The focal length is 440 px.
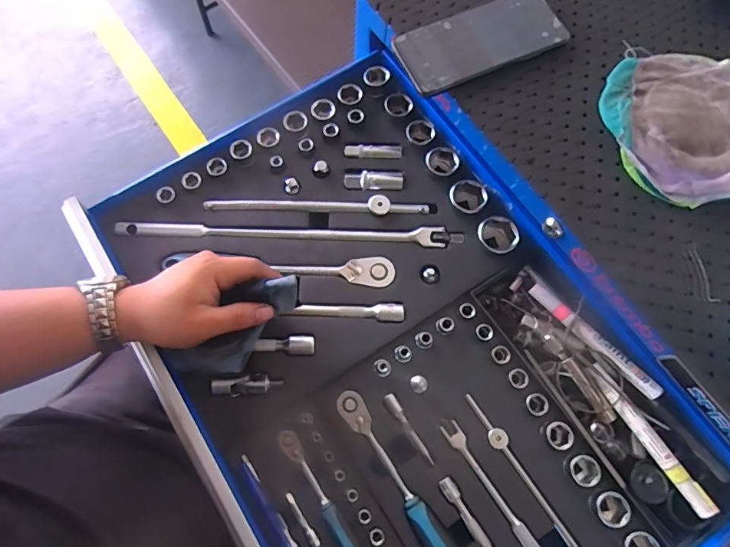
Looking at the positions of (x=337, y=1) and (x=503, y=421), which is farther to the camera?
(x=337, y=1)

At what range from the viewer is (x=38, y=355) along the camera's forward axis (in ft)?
1.17

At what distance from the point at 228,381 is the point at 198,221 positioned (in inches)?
7.15

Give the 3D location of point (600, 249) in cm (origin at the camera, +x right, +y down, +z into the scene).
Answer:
(20.2, -2.1, 39.7)

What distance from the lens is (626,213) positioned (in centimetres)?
40.5

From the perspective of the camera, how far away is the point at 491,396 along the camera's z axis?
43.2 cm

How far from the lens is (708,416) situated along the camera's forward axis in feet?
1.27

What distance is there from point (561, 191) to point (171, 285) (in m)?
0.35

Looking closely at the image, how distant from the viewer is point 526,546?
395 mm

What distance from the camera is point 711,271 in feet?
1.29

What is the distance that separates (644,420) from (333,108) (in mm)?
439

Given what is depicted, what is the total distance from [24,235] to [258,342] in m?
1.54

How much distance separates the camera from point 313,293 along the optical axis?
18.07 inches

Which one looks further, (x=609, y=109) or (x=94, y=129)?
(x=94, y=129)

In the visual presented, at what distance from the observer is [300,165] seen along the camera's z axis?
1.624 ft

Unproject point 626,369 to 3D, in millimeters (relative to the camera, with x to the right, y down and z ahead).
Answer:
(242, 90, 428)

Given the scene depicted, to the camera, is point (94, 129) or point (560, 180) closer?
point (560, 180)

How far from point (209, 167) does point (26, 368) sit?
265 mm

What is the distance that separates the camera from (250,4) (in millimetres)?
1238

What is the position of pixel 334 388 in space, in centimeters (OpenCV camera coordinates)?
(-3.1, 11.2, 42.8)

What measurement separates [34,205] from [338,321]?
158.9cm

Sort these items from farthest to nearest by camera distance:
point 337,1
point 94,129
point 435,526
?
1. point 94,129
2. point 337,1
3. point 435,526

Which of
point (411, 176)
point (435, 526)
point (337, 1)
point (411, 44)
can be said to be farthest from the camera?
point (337, 1)
